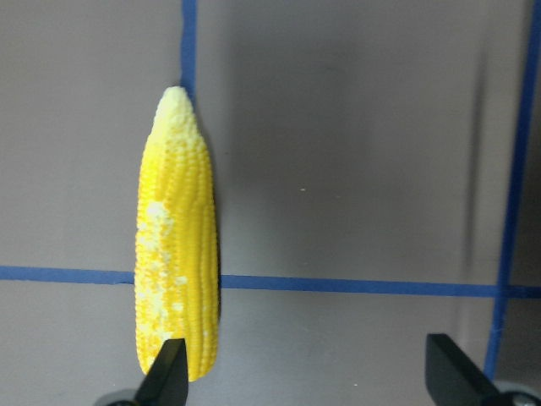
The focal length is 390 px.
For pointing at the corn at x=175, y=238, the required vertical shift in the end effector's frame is up.
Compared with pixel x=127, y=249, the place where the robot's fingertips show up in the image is lower.
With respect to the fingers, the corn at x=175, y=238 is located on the left.
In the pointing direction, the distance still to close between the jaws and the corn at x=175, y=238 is 74 mm.
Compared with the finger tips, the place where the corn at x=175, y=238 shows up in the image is higher.
